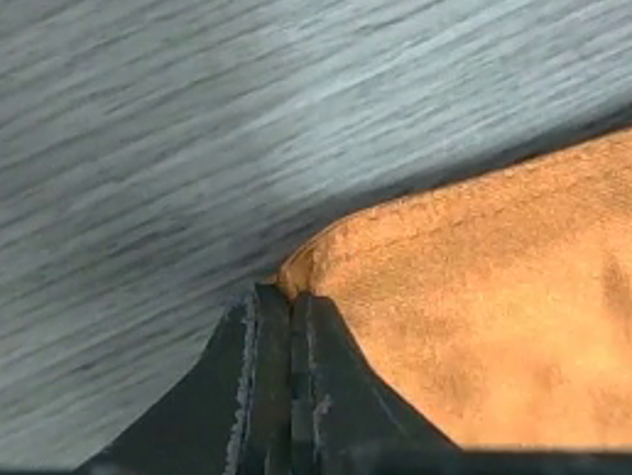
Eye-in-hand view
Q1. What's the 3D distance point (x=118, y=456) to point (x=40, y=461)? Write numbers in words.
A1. eight centimetres

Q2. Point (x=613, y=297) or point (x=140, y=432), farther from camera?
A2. point (x=613, y=297)

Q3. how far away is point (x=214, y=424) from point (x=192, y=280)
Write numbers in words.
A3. six centimetres

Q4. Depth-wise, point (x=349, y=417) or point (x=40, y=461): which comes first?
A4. point (x=349, y=417)

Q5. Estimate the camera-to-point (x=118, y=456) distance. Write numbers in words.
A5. nine centimetres

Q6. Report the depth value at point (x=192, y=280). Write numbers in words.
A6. fifteen centimetres

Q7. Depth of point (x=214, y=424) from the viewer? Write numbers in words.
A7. nine centimetres

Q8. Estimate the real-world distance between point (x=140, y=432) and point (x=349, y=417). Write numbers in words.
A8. two centimetres

